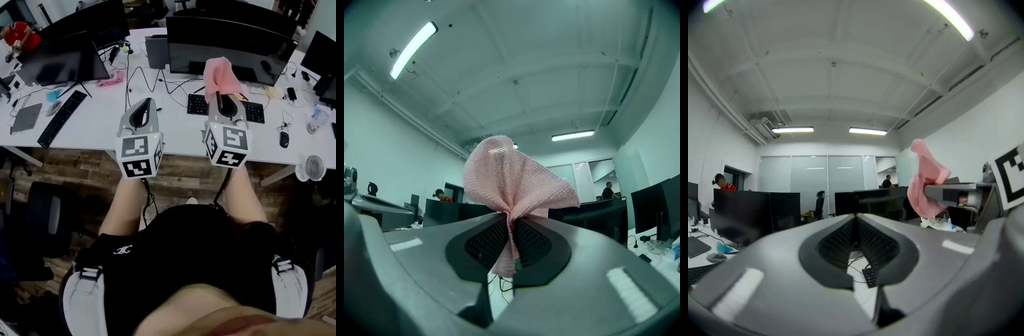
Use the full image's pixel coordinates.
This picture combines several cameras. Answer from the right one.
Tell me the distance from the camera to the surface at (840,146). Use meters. 3.29 m
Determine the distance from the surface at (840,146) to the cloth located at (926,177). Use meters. 3.28 m
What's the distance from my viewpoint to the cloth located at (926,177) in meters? 0.17 m
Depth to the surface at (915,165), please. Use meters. 2.93 m
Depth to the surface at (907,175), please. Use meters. 3.08 m
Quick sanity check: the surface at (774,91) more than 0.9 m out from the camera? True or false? True
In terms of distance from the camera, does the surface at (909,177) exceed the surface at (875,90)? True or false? True
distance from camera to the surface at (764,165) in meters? 2.52 m
